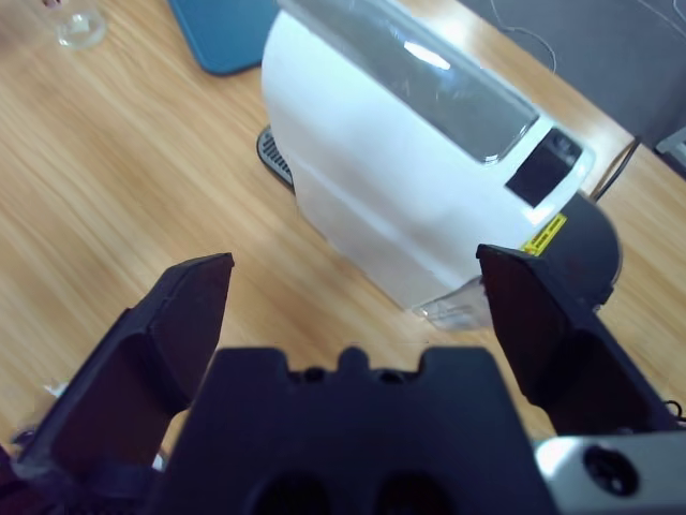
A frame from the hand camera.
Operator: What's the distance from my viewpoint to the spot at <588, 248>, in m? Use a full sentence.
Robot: In this image, the depth of the spot at <588, 248> is roughly 0.21 meters.
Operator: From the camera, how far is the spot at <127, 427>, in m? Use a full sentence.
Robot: Relative to the camera, the spot at <127, 427> sits at a depth of 0.07 meters.
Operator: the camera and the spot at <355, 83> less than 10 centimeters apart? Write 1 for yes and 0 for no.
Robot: 0
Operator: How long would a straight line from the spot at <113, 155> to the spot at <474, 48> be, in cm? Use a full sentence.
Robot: The spot at <474, 48> lies at a distance from the spot at <113, 155> of about 51 centimeters.
